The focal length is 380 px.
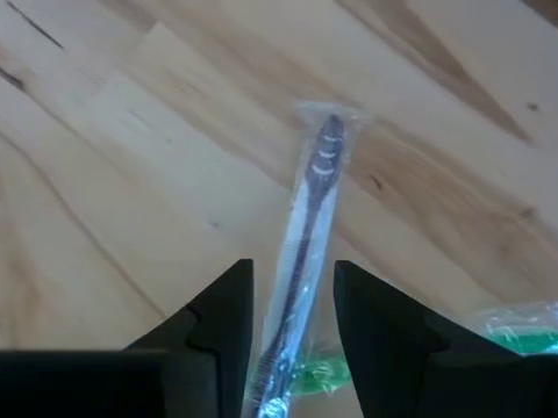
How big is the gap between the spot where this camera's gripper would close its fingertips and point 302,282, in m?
0.021

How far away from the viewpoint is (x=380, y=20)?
0.138 meters

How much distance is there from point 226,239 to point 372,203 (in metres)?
0.053

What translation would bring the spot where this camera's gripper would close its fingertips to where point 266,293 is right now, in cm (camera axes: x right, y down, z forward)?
(-0.9, 1.0, 2.0)

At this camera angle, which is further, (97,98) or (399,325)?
(97,98)

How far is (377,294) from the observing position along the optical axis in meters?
0.082

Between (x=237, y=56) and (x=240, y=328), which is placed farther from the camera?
(x=237, y=56)

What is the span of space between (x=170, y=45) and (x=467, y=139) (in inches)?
4.41

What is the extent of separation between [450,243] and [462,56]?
0.220 feet

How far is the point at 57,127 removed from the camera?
133 millimetres

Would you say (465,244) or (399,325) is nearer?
(399,325)

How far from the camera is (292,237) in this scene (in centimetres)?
13.1

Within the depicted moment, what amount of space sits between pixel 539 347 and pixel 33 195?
180 millimetres

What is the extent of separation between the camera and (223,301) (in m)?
0.076

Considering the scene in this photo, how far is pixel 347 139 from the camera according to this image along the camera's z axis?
13.5 cm

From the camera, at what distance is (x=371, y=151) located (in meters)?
0.134

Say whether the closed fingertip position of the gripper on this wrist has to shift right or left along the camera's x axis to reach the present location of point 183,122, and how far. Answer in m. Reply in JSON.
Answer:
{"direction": "left", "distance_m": 0.039}

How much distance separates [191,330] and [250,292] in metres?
0.027

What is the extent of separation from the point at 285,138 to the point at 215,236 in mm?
42

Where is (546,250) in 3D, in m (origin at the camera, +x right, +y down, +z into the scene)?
(0.091, 0.014, 0.133)

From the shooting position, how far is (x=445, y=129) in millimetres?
136

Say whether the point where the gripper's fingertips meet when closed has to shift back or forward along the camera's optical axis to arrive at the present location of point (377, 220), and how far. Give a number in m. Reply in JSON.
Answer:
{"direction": "forward", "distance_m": 0.023}

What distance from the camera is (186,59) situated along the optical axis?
13.6 cm

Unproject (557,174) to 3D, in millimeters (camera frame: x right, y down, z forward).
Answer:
(96, -12, 135)

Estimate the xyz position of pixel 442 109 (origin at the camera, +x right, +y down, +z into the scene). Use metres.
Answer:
(0.057, -0.035, 0.136)
